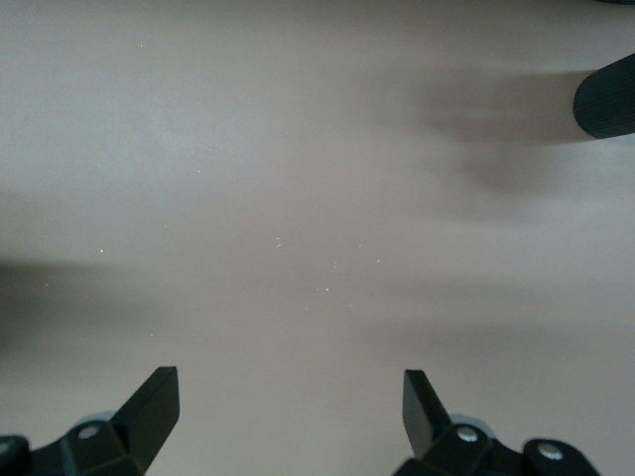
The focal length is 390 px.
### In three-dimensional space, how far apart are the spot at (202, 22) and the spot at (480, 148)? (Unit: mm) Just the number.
429

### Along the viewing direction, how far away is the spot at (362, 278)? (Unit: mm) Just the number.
574

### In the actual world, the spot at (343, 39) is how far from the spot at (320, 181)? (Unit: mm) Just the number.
199

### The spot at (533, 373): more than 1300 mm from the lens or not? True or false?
false

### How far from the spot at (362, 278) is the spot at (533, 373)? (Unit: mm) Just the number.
307

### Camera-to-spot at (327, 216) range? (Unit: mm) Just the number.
562

